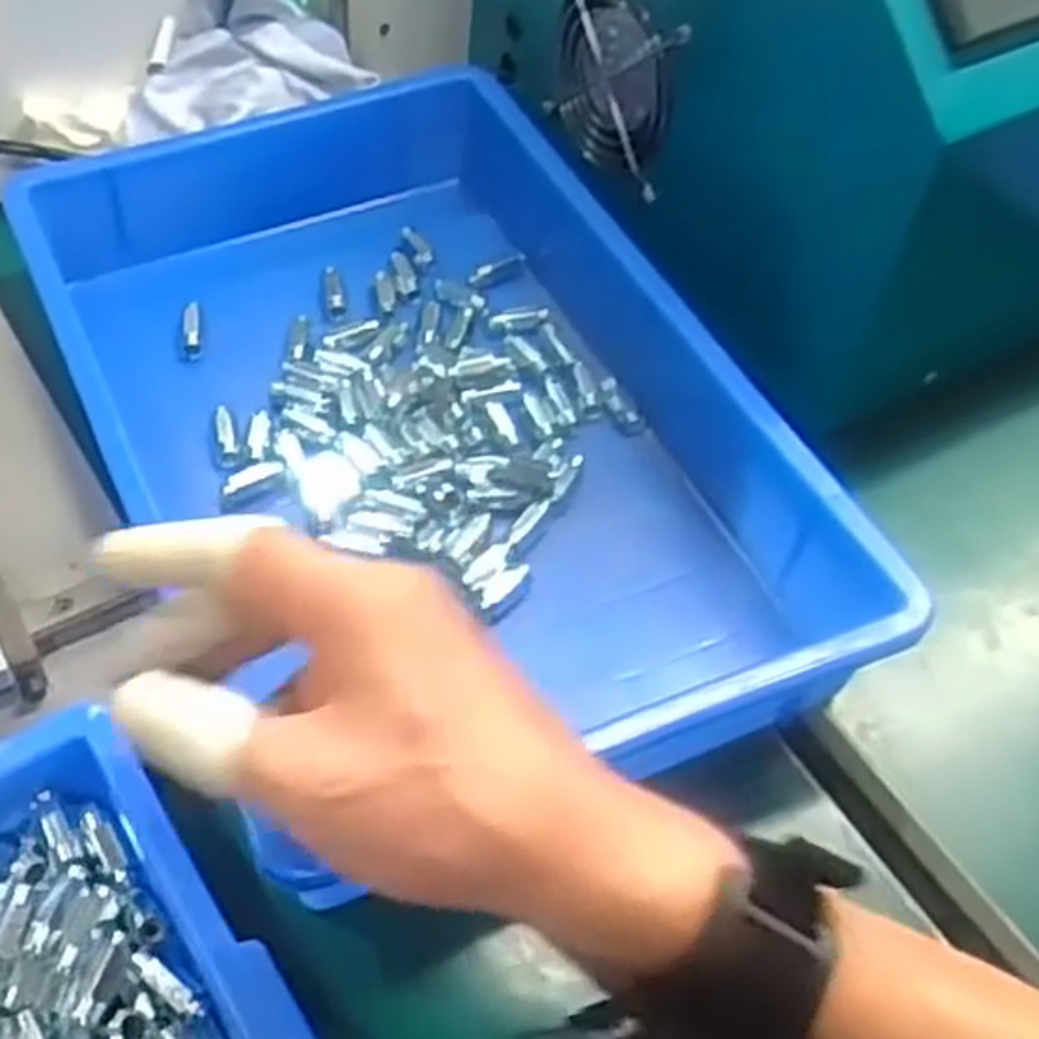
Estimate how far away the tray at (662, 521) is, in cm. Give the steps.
Opposite edges: (170, 140), (698, 757)
True span ~ 33.3 cm
Apparent span = sqrt((698 - 170)**2 + (757 - 140)**2) = 812 px
Focal length ~ 1230 px
Depth = focal length * true span / apparent span = 1230 * 33.3 / 812 = 50.4 cm
